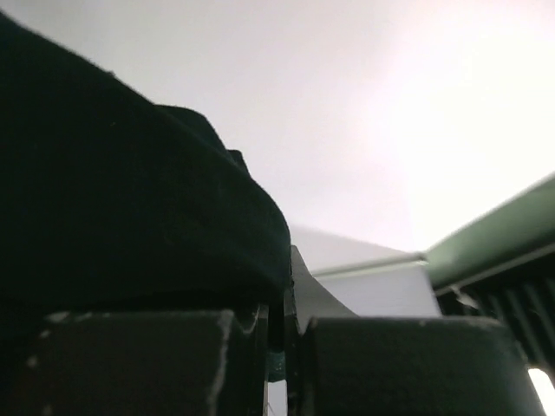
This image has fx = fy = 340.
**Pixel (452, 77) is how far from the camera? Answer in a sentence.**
I'd estimate 32.9cm.

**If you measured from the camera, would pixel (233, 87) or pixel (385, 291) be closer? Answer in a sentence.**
Pixel (233, 87) sits closer.

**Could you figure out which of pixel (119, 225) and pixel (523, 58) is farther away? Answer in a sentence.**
My answer is pixel (523, 58).

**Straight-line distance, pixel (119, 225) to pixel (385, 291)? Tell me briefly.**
Somewhere around 104.6cm.

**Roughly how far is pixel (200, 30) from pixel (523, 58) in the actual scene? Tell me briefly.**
About 30.4cm, straight-line.

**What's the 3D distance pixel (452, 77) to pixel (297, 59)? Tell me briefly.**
Somewhere around 16.3cm.

